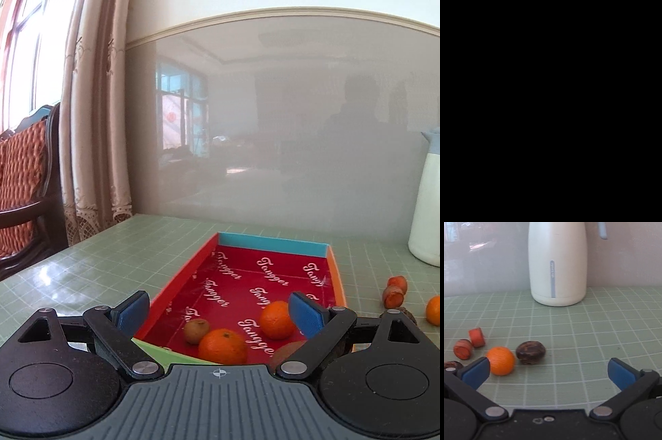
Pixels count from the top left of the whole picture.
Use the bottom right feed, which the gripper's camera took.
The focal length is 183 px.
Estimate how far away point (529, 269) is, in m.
0.391
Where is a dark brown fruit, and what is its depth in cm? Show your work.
Pixel: (530, 349)
Opposite edges: (515, 352), (545, 352)
Apparent size = 545 - 515 = 30 px
Actual size ≈ 4.1 cm
Distance from the camera = focal length × actual size / apparent size = 183 × 4.1 / 30 = 25.0 cm
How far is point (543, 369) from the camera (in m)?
0.243
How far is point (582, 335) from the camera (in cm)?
30.5
